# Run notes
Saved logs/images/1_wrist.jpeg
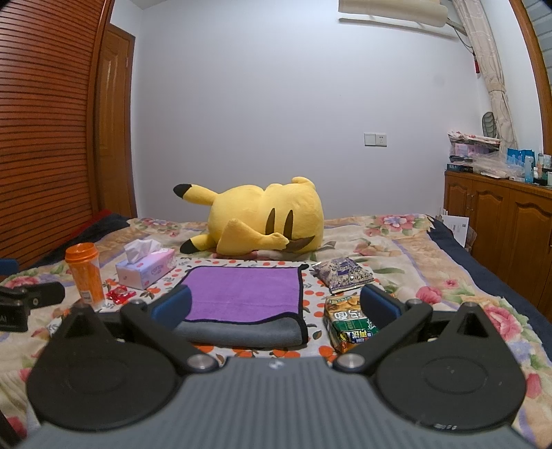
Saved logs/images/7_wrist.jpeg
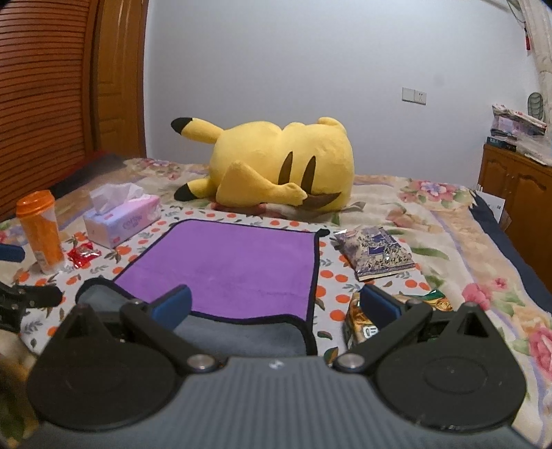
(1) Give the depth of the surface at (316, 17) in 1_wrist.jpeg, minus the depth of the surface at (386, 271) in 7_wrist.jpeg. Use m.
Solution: 1.12
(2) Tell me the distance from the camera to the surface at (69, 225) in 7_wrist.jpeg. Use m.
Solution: 0.49
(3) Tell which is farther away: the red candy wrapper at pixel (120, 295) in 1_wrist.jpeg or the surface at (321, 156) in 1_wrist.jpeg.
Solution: surface at (321, 156) in 1_wrist.jpeg
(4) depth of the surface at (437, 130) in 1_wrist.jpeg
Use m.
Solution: 1.62
